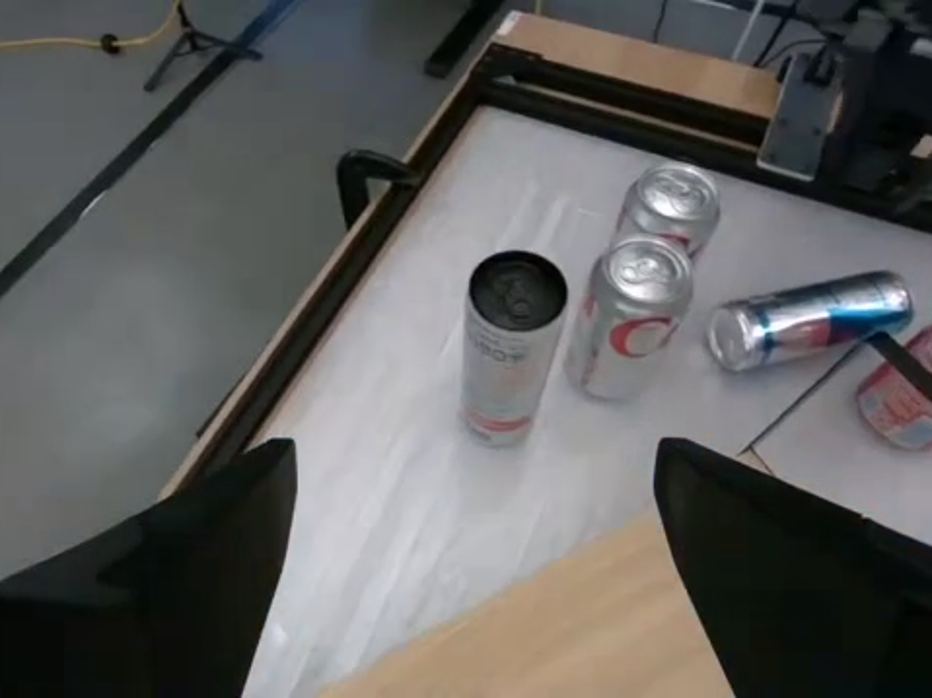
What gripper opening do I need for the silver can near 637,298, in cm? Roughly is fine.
6 cm
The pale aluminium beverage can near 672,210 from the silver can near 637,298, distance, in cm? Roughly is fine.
8 cm
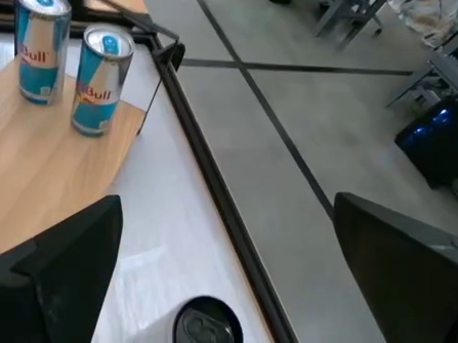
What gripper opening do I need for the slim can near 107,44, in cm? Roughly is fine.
5 cm
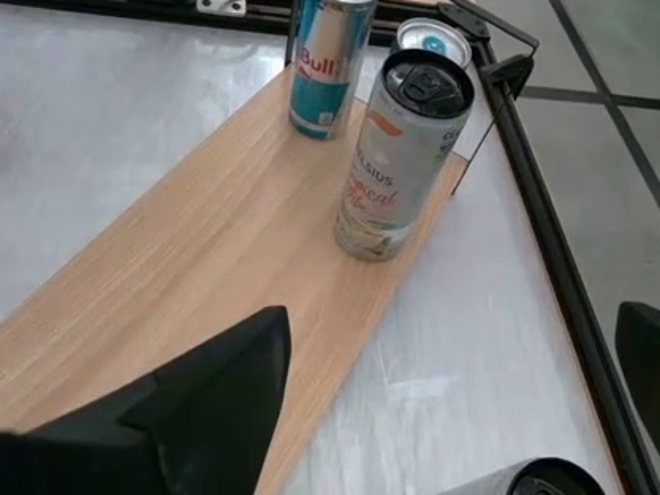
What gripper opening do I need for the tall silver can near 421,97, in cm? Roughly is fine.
5 cm
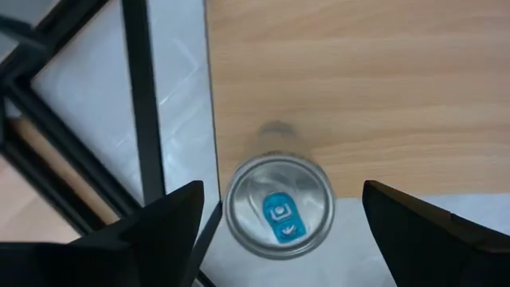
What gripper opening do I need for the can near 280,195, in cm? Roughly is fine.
5 cm
